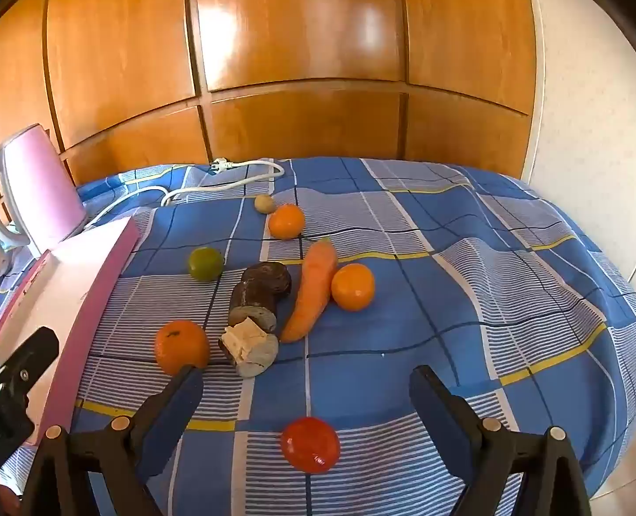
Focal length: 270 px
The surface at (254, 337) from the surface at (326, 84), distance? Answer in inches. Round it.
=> Around 19 inches, point to point.
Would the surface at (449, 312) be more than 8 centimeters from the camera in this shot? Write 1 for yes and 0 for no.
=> 1
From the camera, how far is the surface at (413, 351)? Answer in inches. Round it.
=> Maybe 7 inches.
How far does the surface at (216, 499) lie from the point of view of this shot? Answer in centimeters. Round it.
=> Around 9 centimeters.
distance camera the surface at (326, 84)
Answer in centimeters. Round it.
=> It's about 44 centimeters away.
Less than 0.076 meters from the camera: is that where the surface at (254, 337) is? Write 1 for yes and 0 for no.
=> 0
